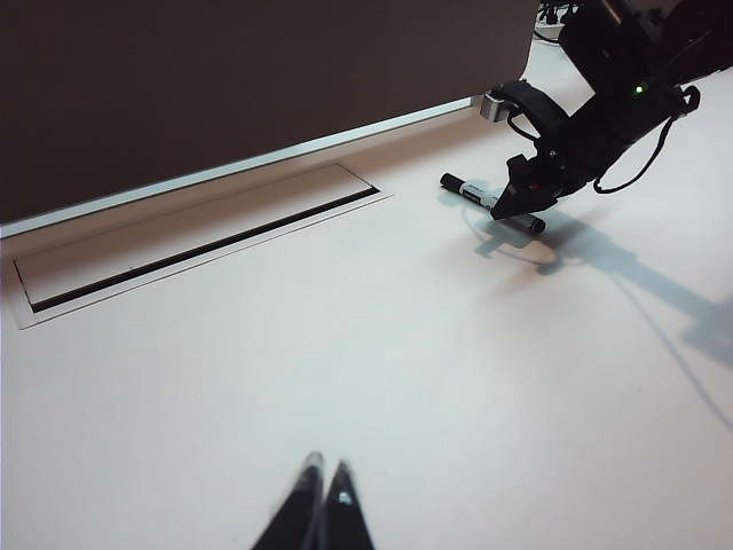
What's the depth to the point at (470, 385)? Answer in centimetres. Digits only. 39.3
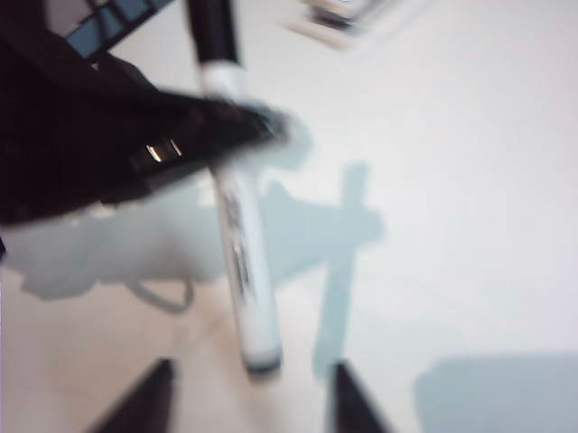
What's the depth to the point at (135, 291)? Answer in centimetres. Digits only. 29.6
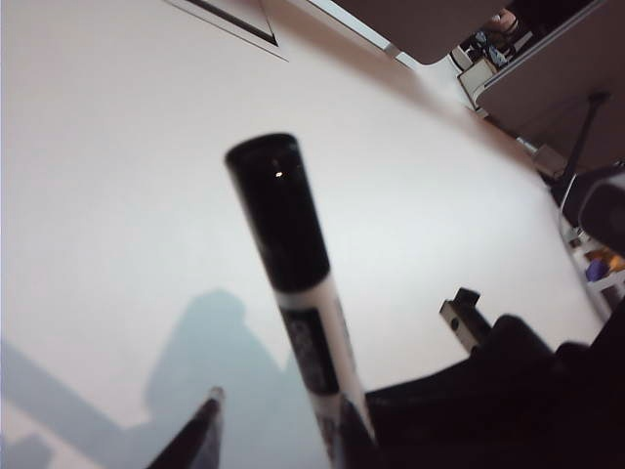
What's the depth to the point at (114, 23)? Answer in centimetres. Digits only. 30.0
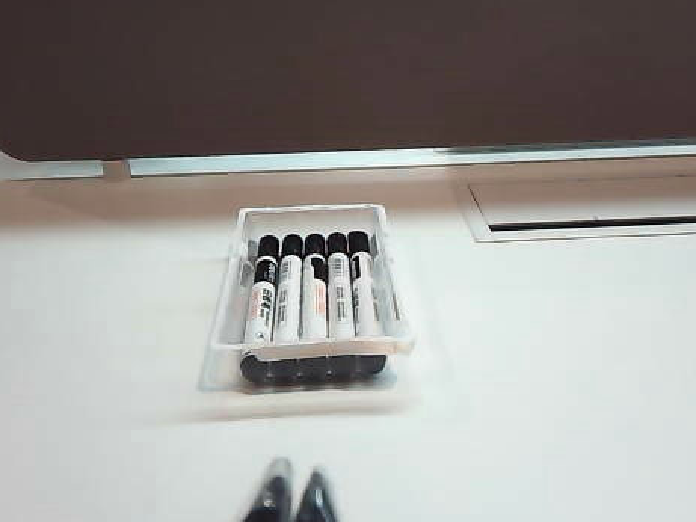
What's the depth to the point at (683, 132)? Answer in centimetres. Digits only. 61.8
